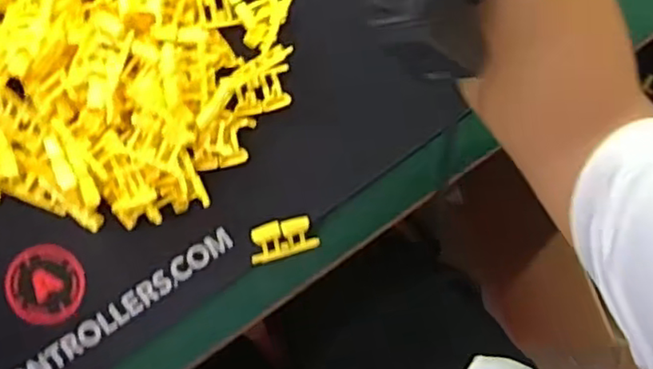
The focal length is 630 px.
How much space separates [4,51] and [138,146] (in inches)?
3.42

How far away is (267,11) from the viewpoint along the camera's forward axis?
1.347ft

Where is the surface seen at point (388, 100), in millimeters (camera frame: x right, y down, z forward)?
(44, -60, 449)

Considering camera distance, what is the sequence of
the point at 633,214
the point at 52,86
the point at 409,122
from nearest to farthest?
the point at 633,214
the point at 52,86
the point at 409,122

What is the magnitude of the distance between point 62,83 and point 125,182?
0.218 feet

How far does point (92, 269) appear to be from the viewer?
0.42 metres

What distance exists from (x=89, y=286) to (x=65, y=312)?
2.2cm

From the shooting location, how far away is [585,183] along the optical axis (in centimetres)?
29.4

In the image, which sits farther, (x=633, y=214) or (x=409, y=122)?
(x=409, y=122)

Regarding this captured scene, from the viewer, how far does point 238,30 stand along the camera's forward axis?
1.364ft

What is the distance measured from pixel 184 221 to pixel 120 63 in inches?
4.15

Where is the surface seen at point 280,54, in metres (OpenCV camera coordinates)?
(-0.029, -0.082, 0.409)

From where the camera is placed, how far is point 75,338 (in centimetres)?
41.6

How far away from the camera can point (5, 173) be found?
0.40 m

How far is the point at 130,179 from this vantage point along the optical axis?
392 mm

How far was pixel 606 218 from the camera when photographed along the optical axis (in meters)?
0.28

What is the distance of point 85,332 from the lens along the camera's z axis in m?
0.42

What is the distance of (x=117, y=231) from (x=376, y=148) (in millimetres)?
185

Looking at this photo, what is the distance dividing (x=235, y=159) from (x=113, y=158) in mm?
72

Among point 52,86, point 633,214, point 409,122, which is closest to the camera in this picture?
point 633,214

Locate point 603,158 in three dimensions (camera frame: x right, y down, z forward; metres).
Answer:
(0.129, -0.012, 0.287)

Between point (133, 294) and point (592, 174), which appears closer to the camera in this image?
point (592, 174)
